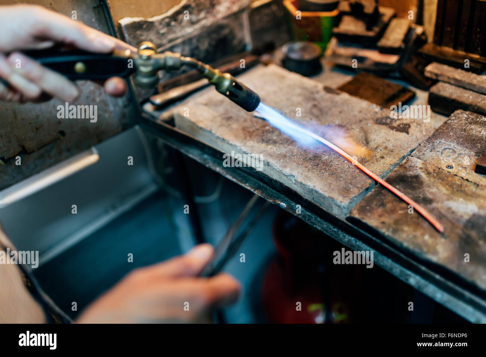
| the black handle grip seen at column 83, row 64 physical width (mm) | 25 |
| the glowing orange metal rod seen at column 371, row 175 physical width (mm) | 5 |
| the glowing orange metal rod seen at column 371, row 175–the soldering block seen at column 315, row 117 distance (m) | 0.13 |
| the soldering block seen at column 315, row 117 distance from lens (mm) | 652 |
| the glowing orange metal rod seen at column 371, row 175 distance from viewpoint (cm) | 55 |
